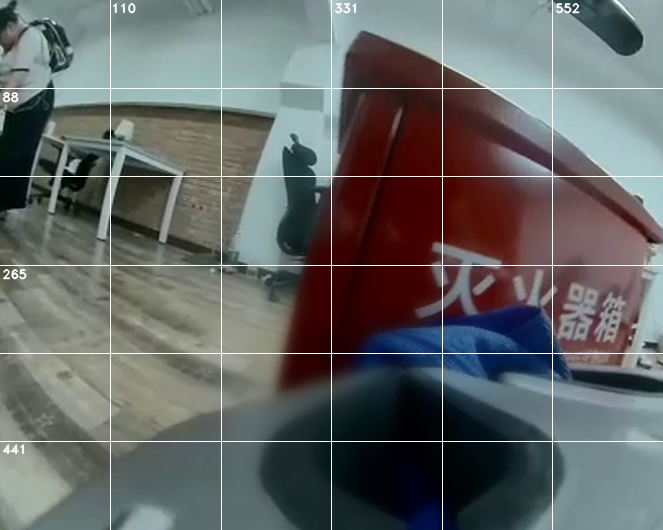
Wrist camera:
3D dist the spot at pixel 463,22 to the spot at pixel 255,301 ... 3.12 meters.
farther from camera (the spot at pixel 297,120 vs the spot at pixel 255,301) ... The spot at pixel 297,120.
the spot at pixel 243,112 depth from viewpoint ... 2.12 meters.
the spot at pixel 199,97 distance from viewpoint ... 2.16 meters.
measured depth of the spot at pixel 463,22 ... 1.59 meters.
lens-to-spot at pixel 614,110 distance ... 1.29 meters.
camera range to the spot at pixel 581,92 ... 1.38 meters.
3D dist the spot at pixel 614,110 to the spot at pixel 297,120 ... 3.49 meters.
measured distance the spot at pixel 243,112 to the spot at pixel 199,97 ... 0.57 meters.
